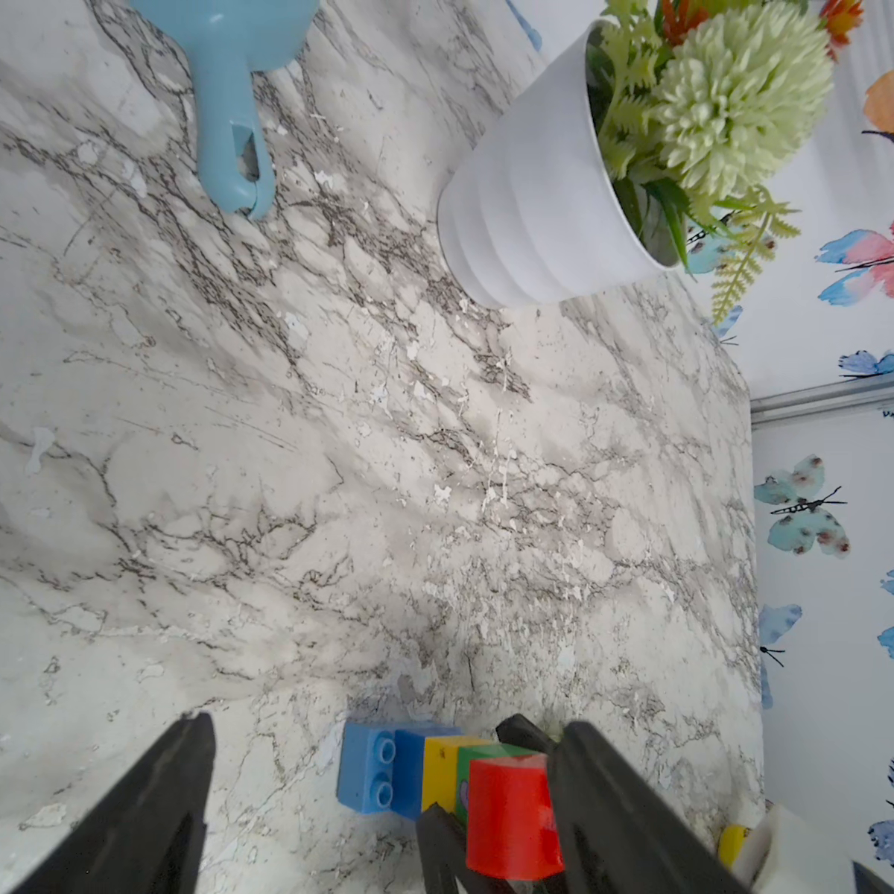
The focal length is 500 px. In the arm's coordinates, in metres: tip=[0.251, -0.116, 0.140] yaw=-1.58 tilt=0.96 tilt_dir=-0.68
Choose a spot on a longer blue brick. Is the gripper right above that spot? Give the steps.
Longer blue brick: pixel (365, 774)
Going straight down, the gripper lands at: (150, 661)
Offset right in the picture: about 0.088 m
Offset up in the picture: about -0.050 m
Picture right, in the arm's axes = (cos(yaw), sin(yaw)) = (cos(-1.58), sin(-1.58)) = (-0.009, -1.000)
Picture up, in the arm's axes = (-sin(yaw), cos(yaw)) = (1.000, -0.009)
Move = offset right * picture right + offset up * picture up = 0.088 * (-0.009, -1.000) + (-0.050) * (1.000, -0.009) = (-0.051, -0.088) m
Goal = tip + move = (0.251, -0.116) + (-0.051, -0.088) = (0.200, -0.204) m
Distance to move = sqrt((-0.051)^2 + (-0.088)^2) = 0.102 m
Lined up (within 0.02 m)? 0.102 >= 0.02, so no
